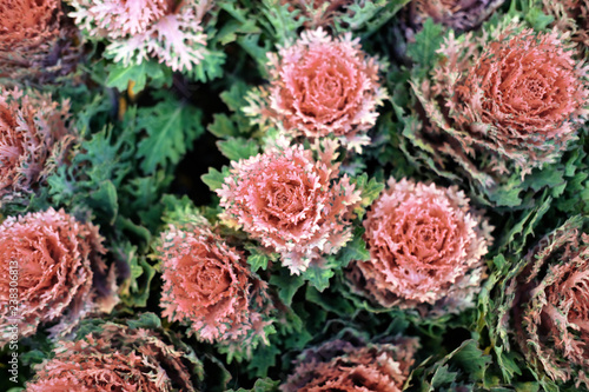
Estimate the distance between the camera and the reddish pink rosette near (422,248). I need it in inches. A rough figure will do.
Answer:
33 inches
Depth reading at the flowering kale near (114,364) in inches? A rough figure will do.
Answer:
33 inches
width of the green leaf near (166,133) in inches? A rough figure will do.
Answer:
4 inches
